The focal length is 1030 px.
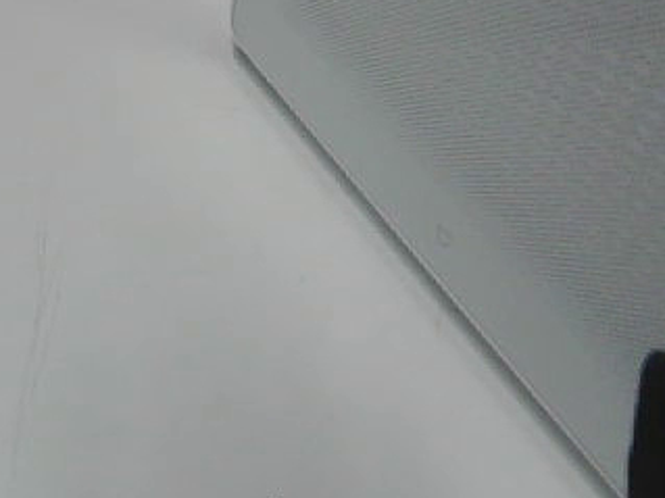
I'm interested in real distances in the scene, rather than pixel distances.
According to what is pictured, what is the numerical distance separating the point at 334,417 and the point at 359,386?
1.7cm

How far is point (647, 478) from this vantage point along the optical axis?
0.12 metres

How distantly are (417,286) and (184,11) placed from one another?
20.0cm

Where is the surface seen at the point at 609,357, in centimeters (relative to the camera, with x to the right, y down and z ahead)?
(8.9, 3.5, 34.8)

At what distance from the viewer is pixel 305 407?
0.38m

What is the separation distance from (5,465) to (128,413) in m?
0.05

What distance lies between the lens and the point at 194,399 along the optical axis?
14.90 inches

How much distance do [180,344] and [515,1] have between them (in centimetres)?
17.7

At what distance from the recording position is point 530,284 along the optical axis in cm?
37.1

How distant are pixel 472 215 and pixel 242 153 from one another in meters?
0.12

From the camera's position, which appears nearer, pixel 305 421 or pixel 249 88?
pixel 305 421

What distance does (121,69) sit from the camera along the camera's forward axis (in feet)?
1.59

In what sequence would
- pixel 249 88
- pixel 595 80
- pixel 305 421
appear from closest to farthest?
pixel 595 80, pixel 305 421, pixel 249 88

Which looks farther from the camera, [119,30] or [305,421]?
[119,30]

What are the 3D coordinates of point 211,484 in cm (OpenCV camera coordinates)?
(-4.2, 8.1, 35.8)

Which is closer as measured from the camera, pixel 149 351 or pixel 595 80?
pixel 595 80

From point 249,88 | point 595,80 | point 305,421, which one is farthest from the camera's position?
point 249,88

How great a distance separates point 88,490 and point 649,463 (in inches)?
10.37

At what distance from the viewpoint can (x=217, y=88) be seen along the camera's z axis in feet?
1.59

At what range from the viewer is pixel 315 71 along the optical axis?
1.462 ft

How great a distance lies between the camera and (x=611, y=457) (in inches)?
14.54

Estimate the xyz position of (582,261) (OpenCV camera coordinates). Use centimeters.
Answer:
(7.9, 0.4, 33.9)

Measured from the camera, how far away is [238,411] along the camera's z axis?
0.38 meters
